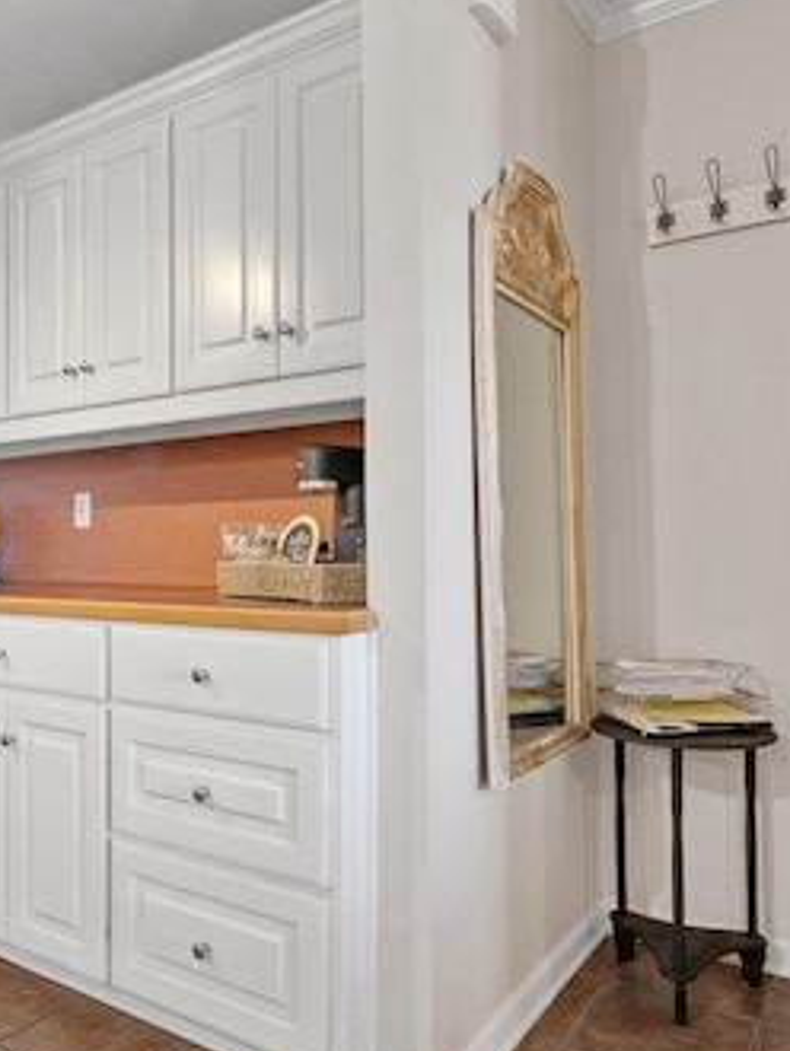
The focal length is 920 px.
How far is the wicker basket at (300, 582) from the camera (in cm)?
193.7
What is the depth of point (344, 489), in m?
2.133
